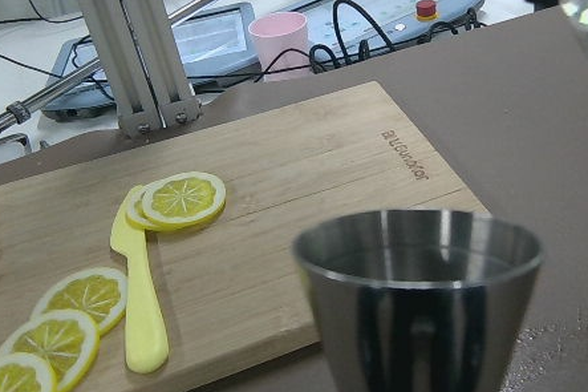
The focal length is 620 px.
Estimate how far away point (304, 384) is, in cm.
32.9
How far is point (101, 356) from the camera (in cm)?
33.6
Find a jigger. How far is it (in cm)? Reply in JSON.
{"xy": [420, 293], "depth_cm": 9.4}
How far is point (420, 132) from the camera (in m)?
0.485
